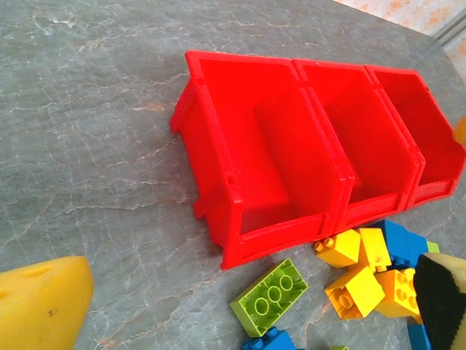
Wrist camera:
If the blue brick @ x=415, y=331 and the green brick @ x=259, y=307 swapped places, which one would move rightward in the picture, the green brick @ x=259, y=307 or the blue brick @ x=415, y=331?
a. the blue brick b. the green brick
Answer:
b
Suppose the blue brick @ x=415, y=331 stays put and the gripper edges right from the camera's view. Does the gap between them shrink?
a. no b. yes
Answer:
b
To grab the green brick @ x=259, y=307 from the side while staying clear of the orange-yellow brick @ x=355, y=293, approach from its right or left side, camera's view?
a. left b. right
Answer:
a
